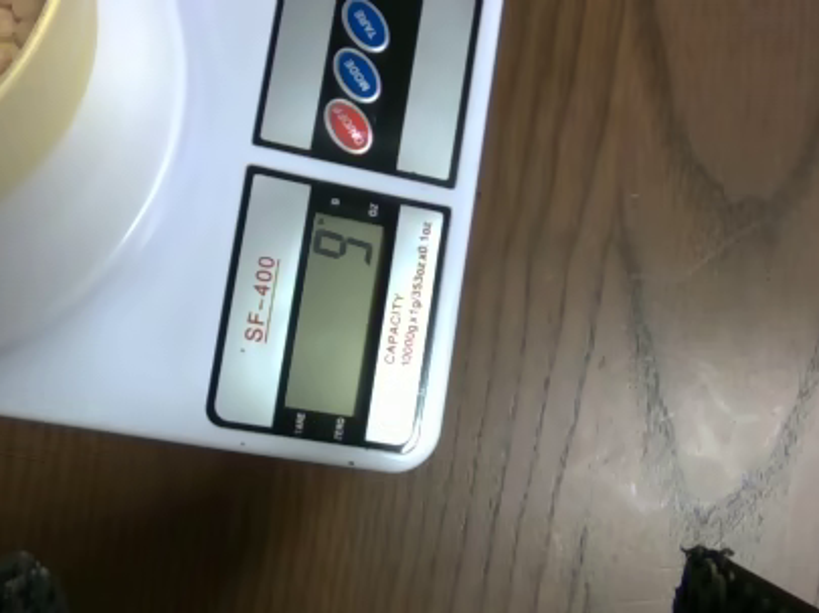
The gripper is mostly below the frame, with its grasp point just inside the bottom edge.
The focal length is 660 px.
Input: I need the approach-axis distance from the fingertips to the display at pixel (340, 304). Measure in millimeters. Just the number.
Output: 93
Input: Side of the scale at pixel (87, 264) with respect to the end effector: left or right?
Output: left
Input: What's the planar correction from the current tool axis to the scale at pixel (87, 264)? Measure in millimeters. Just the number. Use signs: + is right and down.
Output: -68, -25
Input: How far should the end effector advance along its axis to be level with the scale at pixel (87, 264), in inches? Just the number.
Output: 3.2
